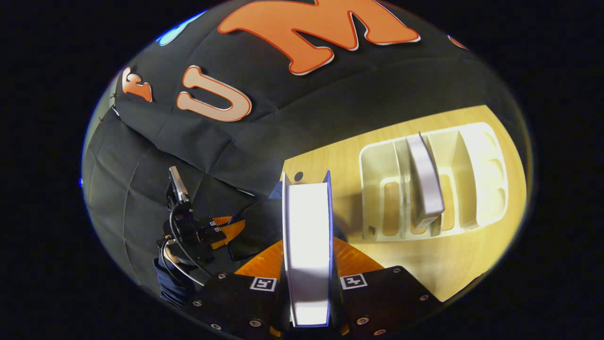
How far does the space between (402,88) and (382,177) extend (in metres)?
0.330

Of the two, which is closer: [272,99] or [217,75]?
[217,75]

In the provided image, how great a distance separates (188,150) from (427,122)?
110.4 centimetres

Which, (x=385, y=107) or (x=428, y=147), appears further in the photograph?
(x=385, y=107)

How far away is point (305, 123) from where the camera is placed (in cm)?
54.5

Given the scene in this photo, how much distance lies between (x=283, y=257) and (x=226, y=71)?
1.559 feet

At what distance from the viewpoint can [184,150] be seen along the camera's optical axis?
616 millimetres

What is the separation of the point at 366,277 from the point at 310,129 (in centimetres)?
58.2

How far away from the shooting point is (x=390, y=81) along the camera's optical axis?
0.977 feet

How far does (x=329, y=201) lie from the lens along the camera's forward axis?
111 millimetres

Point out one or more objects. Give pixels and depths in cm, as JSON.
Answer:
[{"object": "white bookshelf", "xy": [377, 189], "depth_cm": 40.4}]

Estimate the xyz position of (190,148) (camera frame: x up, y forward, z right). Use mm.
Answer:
(153, 626, -590)

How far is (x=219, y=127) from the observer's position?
0.584 m

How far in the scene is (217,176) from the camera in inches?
32.16

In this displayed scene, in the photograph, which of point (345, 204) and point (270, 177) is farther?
point (270, 177)

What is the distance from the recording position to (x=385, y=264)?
314mm

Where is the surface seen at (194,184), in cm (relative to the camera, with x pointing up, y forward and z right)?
(-6.5, 69.4, -61.6)

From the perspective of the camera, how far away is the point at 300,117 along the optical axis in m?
0.509
